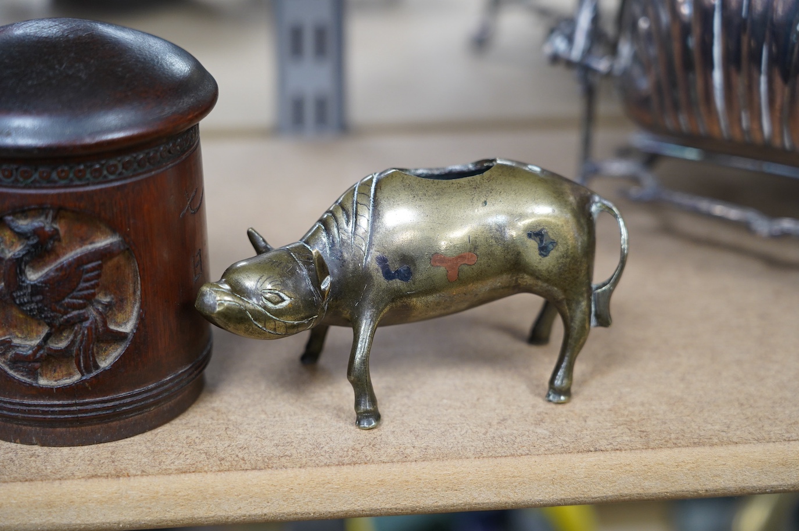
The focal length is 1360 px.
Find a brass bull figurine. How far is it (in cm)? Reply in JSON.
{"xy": [426, 262], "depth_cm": 49.4}
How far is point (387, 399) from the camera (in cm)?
53.4
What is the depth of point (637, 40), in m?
0.648
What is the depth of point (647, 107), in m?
0.657
